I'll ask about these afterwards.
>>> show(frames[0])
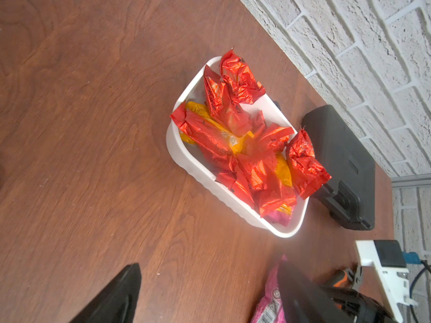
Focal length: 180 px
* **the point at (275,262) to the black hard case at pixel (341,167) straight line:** 0.229 m
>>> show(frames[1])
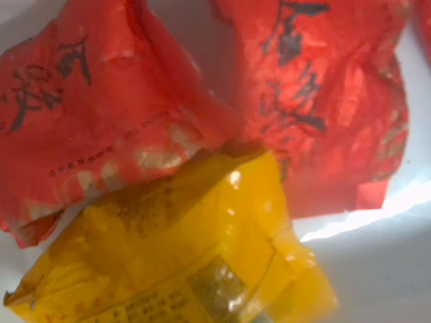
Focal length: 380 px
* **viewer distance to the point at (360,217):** 0.154 m
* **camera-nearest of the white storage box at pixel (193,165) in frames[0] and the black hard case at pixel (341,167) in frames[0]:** the white storage box
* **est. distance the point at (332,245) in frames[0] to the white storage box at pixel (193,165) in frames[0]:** 0.405 m
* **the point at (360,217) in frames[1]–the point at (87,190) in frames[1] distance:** 0.103 m
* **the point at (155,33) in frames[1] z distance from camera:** 0.102 m
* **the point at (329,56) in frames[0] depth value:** 0.469 m
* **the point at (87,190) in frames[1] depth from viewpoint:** 0.098 m
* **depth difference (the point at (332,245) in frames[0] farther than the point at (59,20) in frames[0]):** 0.206 m
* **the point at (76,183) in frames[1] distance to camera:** 0.097 m
